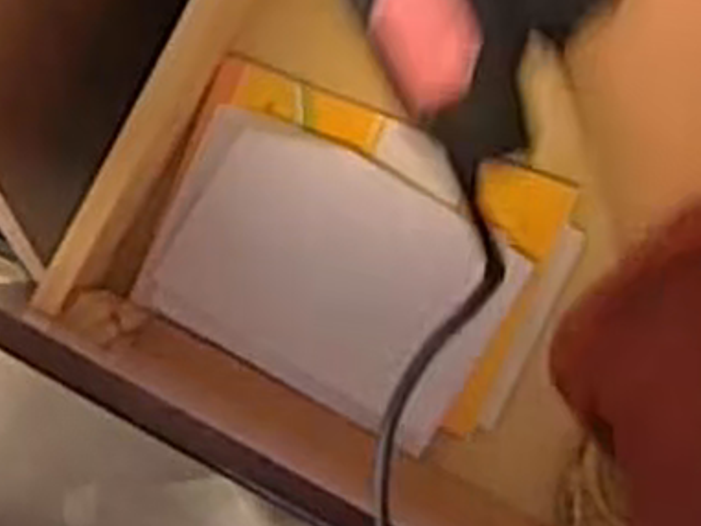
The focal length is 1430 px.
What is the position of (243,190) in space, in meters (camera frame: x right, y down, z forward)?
(-0.050, -0.033, 0.663)

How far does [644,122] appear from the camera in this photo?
28.4cm

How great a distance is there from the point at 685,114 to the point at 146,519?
24.42 inches

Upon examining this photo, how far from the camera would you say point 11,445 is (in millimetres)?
869

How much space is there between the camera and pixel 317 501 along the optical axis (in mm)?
541

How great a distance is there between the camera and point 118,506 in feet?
2.789

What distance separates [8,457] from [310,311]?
0.286 metres

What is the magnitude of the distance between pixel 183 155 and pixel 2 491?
0.319 metres

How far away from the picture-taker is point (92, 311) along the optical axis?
584 mm

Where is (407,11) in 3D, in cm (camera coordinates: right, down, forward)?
(0.9, -4.3, 25.8)

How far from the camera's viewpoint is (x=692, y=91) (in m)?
0.276

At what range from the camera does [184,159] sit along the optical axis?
0.654 m

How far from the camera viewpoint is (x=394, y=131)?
67.2 cm

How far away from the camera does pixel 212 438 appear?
54.2 cm

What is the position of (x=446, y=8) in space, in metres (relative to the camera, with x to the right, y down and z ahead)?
(0.016, -0.044, 0.257)
